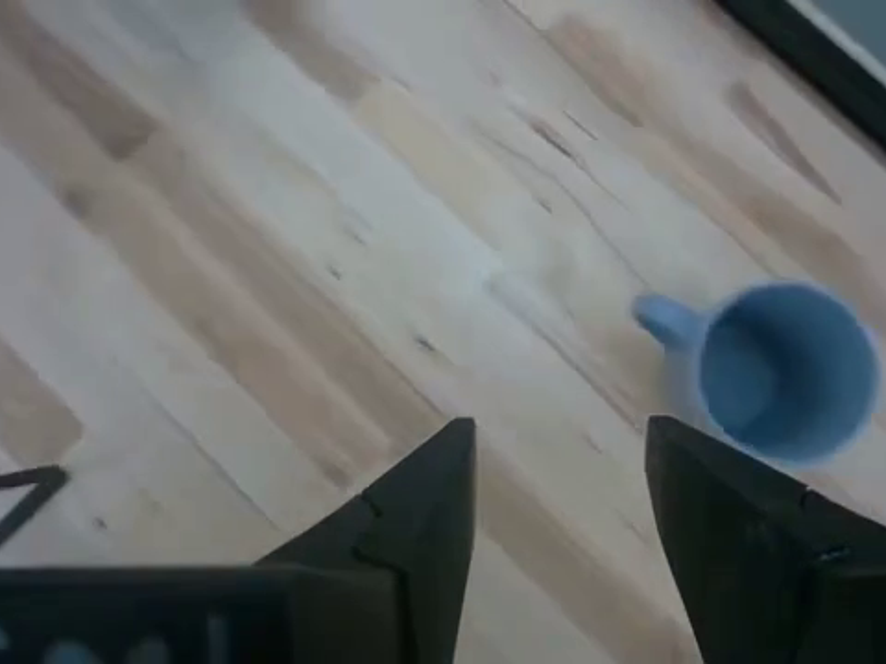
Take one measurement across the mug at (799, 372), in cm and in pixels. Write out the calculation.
True size ≈ 12.1 cm
Edges: (668, 384), (877, 366)
Size in pixels = √((877 − 668)² + (384 − 366)²) = 210 px
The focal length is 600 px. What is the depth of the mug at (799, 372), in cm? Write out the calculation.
Distance = focal length × true size ÷ size in pixels = 600 × 12.1 ÷ 210 = 34.6 cm
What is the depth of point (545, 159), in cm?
39.6
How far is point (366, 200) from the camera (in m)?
0.395
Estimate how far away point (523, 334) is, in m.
0.384
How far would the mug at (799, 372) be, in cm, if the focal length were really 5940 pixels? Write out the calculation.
Distance = focal length × true size ÷ size in pixels = 5940 × 12.1 ÷ 210 = 342.3 cm
